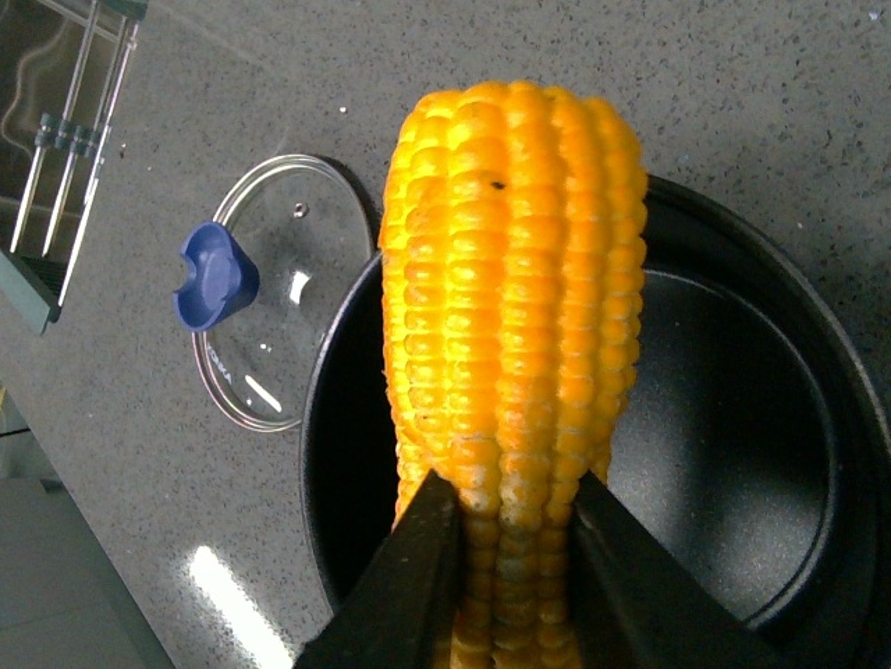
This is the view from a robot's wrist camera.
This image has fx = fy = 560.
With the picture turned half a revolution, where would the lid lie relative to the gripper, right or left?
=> right
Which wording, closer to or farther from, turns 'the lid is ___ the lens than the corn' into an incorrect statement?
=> closer to
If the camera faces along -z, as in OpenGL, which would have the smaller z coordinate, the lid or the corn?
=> the lid
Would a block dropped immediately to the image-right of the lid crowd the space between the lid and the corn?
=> yes
